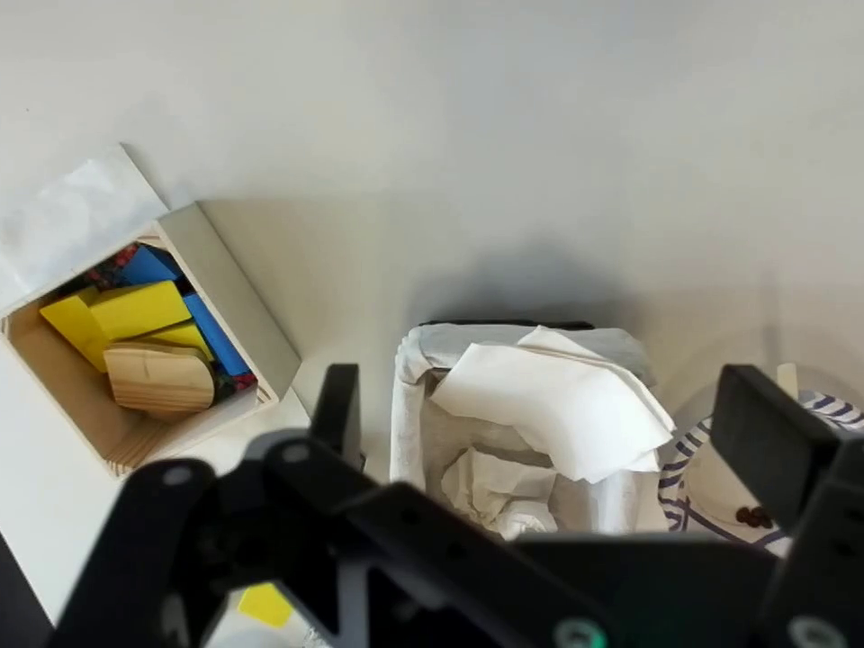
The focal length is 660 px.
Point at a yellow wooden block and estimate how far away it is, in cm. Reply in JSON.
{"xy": [138, 309], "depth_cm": 42.8}
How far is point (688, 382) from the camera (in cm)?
44.9
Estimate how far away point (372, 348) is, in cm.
45.7
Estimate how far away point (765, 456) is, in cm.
13.7
